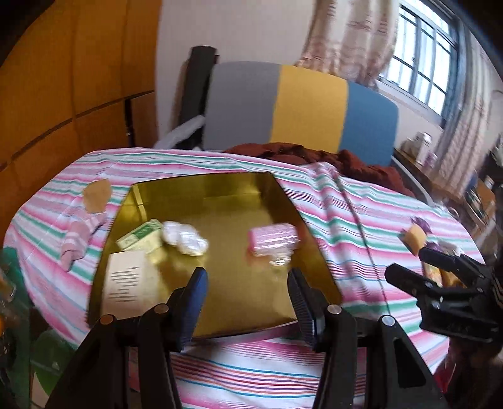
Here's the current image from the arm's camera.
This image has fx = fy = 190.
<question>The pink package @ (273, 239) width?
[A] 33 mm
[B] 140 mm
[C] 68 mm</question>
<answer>[C] 68 mm</answer>
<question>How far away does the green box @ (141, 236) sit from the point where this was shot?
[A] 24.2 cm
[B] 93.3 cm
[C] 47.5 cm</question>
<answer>[A] 24.2 cm</answer>
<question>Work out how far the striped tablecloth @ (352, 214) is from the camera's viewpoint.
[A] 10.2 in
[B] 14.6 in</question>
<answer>[B] 14.6 in</answer>
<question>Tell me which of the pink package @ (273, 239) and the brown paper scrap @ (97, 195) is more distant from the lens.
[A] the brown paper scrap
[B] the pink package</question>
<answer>[A] the brown paper scrap</answer>
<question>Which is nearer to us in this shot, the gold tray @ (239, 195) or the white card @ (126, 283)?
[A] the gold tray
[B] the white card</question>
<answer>[B] the white card</answer>
